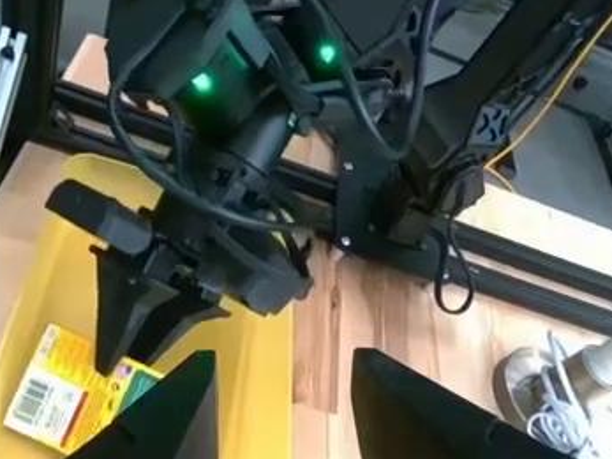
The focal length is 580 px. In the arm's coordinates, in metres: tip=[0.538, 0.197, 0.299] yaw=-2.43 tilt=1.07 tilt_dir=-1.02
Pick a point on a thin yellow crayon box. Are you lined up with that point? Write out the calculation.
Thin yellow crayon box: pixel (71, 401)
Spot straight below the gripper: below the picture
Gap right in the picture ≈ -0.051 m
Gap up in the picture ≈ 0.118 m
Picture right, in the arm's axes = (cos(yaw), sin(yaw)) = (cos(-2.43), sin(-2.43)) = (-0.757, -0.653)
Picture up, in the arm's axes = (-sin(yaw), cos(yaw)) = (0.653, -0.757)
Move = gap right · picture right + gap up · picture up = -0.051 · (-0.757, -0.653) + 0.118 · (0.653, -0.757) = (0.116, -0.056) m
Goal = tip + move = (0.538, 0.197) + (0.116, -0.056) = (0.654, 0.141) m
Distance to move = √(0.116² + (-0.056)²) = 0.129 m
Lined up (within 0.02 m)? 0.129 ≥ 0.02, so no
